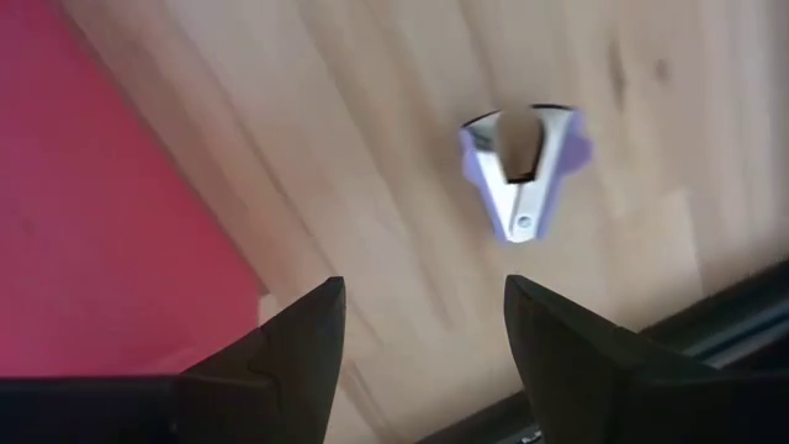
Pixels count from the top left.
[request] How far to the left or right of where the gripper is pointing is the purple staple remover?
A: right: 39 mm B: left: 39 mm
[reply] A
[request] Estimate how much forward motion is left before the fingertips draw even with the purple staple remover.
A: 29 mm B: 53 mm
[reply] B
